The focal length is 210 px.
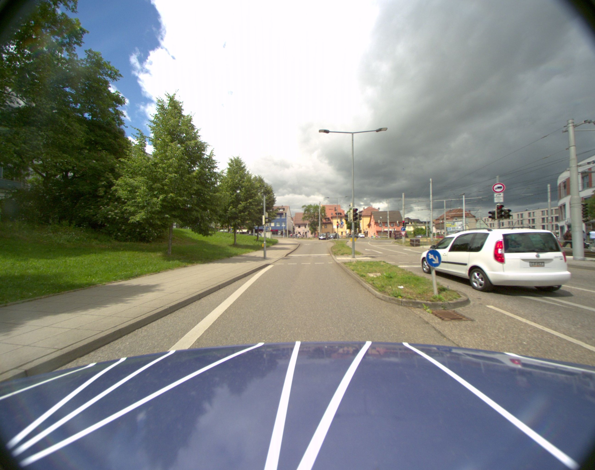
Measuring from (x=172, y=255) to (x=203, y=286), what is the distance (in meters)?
7.53

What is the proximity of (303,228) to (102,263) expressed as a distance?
62337 millimetres

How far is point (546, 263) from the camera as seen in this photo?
4628 millimetres

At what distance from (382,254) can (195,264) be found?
1512 cm

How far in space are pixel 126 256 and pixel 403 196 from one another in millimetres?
30528

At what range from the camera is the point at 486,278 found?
16.7 ft

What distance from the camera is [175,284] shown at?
6.81m

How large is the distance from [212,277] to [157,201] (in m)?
4.73

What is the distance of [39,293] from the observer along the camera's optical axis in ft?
17.2

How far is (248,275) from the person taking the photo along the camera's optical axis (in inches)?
334

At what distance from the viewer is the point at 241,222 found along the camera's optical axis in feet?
64.6

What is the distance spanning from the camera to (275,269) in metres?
10.5

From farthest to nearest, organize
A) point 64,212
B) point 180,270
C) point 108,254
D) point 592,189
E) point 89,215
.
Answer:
point 592,189 > point 64,212 > point 89,215 > point 108,254 > point 180,270

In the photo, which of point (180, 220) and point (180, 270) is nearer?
point (180, 270)

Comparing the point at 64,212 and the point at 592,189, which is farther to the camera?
the point at 592,189

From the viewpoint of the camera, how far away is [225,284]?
6.82m

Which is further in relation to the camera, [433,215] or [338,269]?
[433,215]

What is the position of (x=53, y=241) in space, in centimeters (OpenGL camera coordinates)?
(-1327, -21, -1129)

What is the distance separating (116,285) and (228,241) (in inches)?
736

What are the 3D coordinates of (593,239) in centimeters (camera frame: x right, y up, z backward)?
(2749, -20, -1947)

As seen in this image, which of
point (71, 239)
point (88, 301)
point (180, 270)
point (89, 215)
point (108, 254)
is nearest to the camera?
point (88, 301)

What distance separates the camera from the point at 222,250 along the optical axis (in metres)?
17.0

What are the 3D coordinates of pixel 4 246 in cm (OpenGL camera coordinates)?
(-1347, -43, -955)
